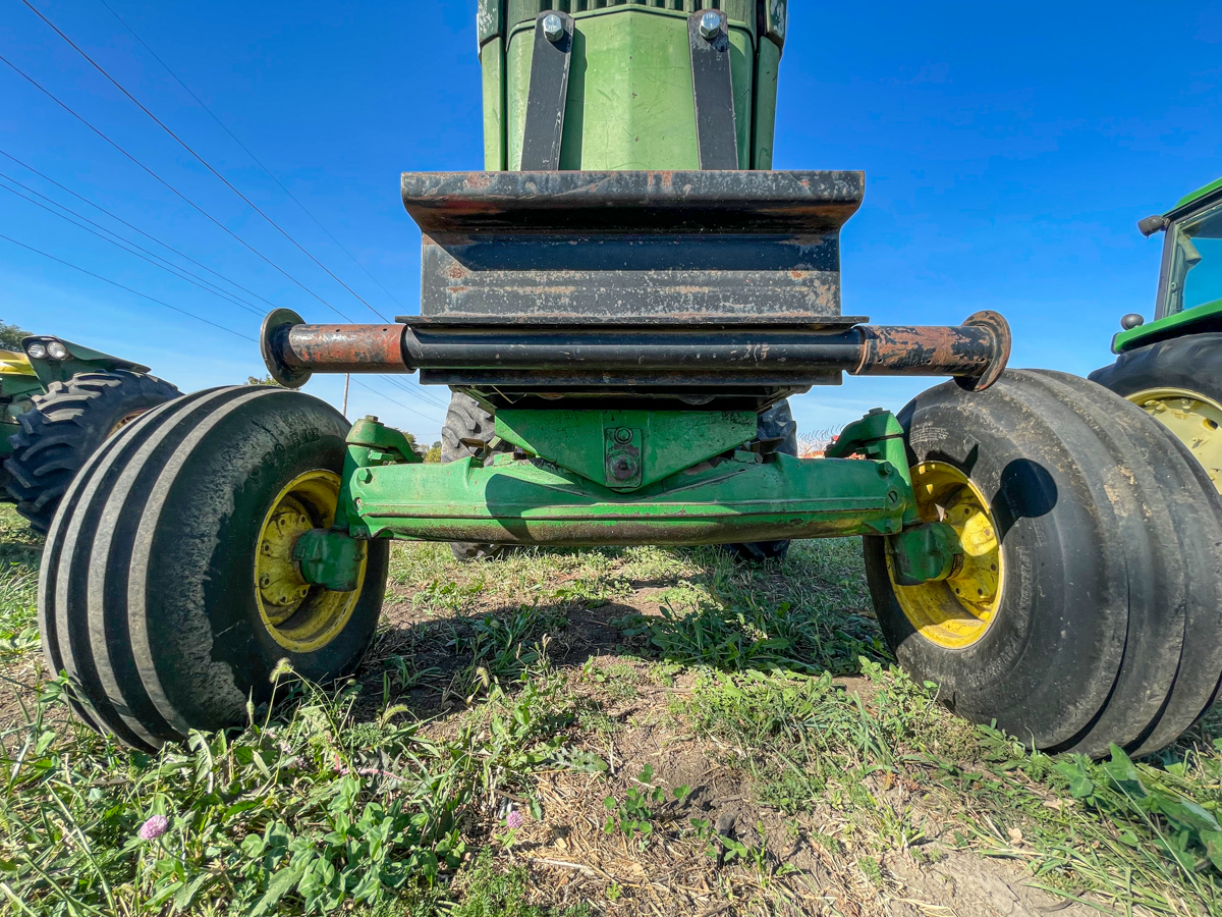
the tractor wheel center disc seen at (970, 577) end-to-end length - 1.5 ft.
the rusty metal bracket seen at (548, 92) length - 1.3 ft.
grip width for the rusty metal bracket seen at (548, 92) - 0.3 ft.
the rusty metal bracket seen at (548, 92) camera distance - 5.0 ft.
